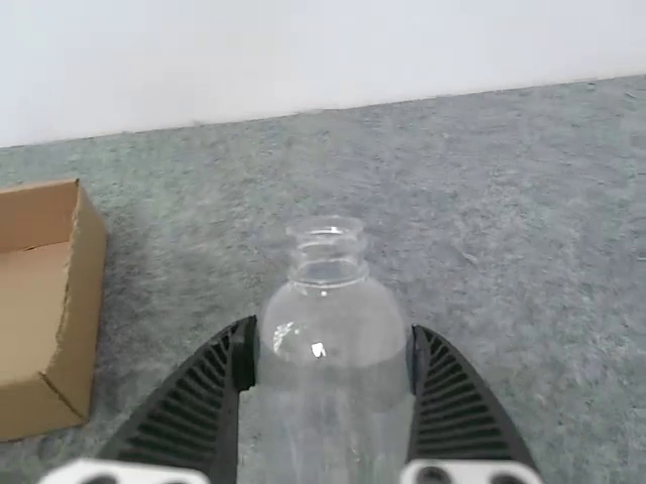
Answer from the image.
Question: Distance of the point at x=435, y=168 from the lens?
Answer: Looks like 384 mm.

Question: The point at x=123, y=62 — depth?
Answer: Approximately 398 mm.

Question: the point at x=495, y=163 or the point at x=408, y=353 nearer to camera
Answer: Pretty sure it's the point at x=408, y=353.

Question: how far is it the point at x=374, y=357 to the point at x=117, y=133
Answer: Somewhere around 416 mm.

Question: Compare the depth of the point at x=374, y=357 and the point at x=117, y=133; which is closer to the camera?
Answer: the point at x=374, y=357

Question: What is the depth value of the point at x=94, y=268?
Answer: The depth is 298 mm.

Question: What is the direct line distance between the point at x=495, y=163 and the point at x=123, y=62?
Answer: ~332 mm

